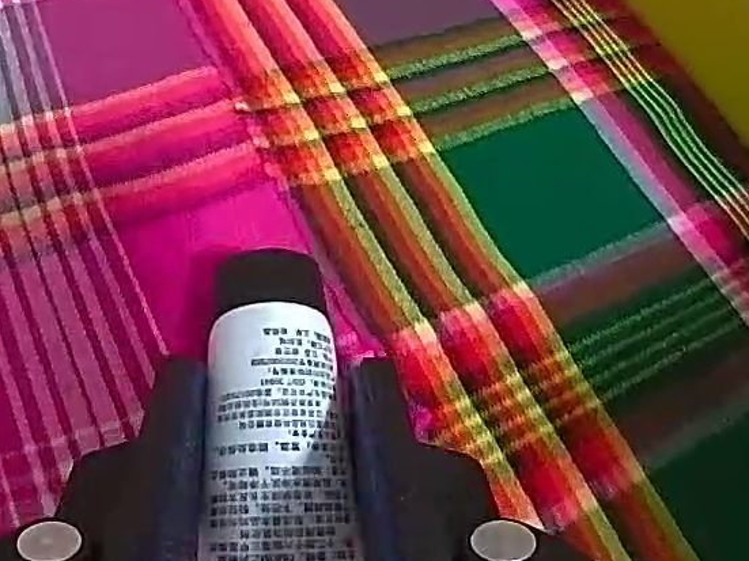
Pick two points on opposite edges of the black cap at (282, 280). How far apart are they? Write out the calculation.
True size ≈ 1.7 cm
Opposite edges: (215, 283), (321, 279)
Size in pixels = √((321 − 215)² + (283 − 279)²) = 106 px
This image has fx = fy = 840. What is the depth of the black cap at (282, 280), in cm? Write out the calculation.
Depth = focal length × true size / size in pixels = 840 × 1.7 / 106 = 13.5 cm
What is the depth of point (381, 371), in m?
0.115
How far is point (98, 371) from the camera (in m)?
0.134
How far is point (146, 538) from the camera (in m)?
0.082
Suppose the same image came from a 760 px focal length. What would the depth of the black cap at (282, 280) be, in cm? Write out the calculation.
Depth = focal length × true size / size in pixels = 760 × 1.7 / 106 = 12.2 cm
